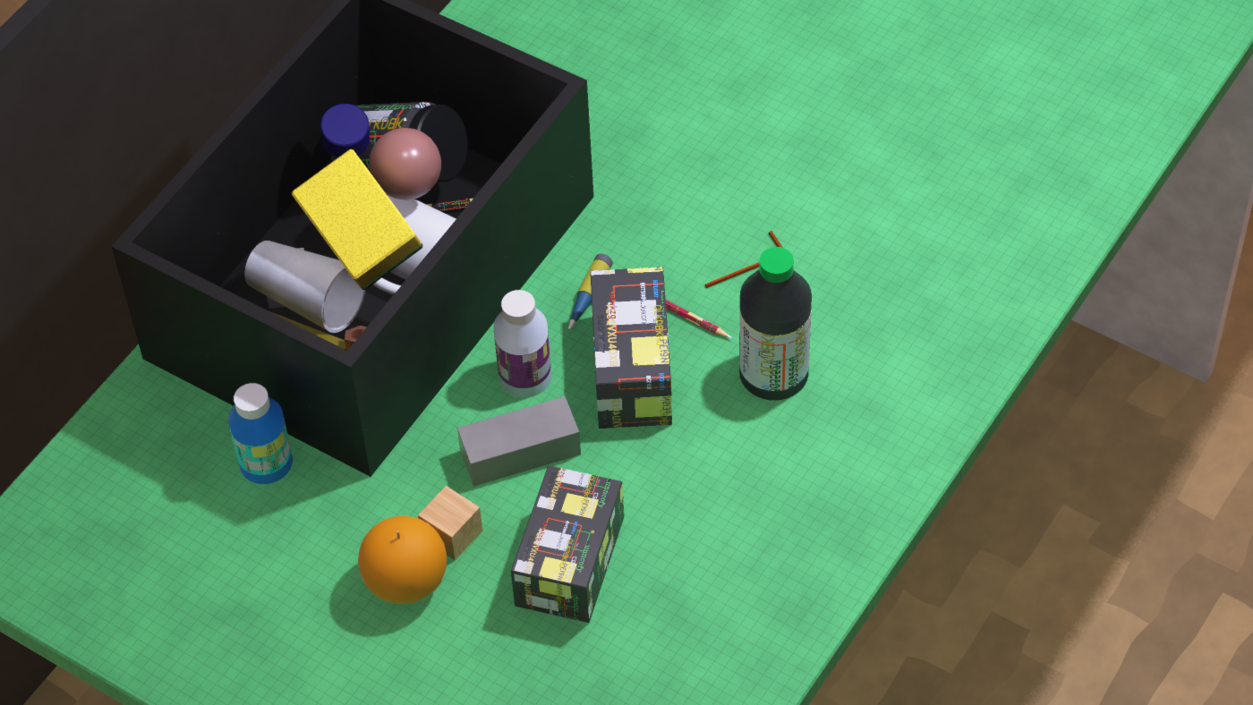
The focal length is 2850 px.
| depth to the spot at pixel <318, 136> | 2.76 m |
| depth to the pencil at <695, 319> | 2.66 m |
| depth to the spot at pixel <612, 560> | 2.52 m |
